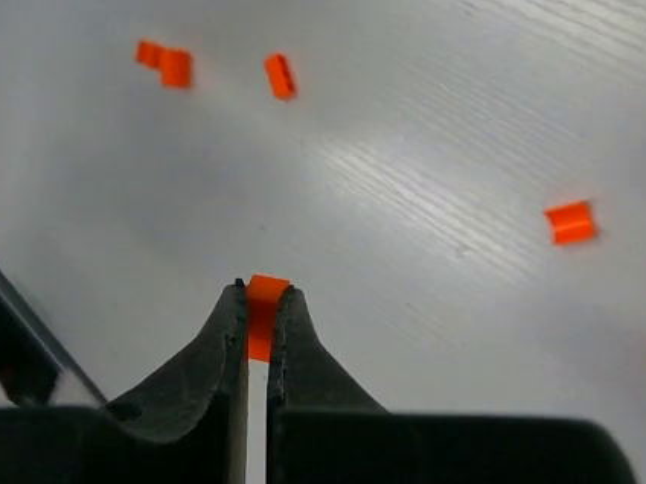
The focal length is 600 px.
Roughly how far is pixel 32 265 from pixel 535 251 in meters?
0.442

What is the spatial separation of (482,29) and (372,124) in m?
0.069

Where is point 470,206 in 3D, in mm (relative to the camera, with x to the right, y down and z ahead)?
(68, -17, 284)

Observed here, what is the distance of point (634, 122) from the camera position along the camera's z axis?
240 millimetres

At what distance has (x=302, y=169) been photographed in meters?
0.338

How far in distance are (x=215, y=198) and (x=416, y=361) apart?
161mm

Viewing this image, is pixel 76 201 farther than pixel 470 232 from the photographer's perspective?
Yes

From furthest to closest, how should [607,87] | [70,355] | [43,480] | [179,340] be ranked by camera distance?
1. [70,355]
2. [179,340]
3. [607,87]
4. [43,480]

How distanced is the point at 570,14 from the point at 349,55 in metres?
0.107

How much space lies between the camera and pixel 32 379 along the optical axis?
1.764ft

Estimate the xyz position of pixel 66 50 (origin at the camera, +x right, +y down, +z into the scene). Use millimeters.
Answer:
(-201, -150, 453)

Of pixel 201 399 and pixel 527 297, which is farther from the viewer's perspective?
pixel 527 297

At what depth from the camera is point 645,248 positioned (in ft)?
0.804

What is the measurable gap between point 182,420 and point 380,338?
0.260 metres

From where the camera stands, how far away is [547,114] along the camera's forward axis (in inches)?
10.17

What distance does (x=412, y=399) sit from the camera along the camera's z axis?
0.319 metres

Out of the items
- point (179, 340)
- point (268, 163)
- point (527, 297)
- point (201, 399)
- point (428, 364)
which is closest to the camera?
point (201, 399)

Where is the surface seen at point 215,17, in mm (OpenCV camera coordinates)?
(-66, -137, 358)

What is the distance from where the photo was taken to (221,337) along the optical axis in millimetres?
107

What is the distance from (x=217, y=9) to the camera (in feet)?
1.169

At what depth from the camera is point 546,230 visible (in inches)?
10.48

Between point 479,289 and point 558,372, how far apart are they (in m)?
0.049

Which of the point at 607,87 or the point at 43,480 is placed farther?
the point at 607,87
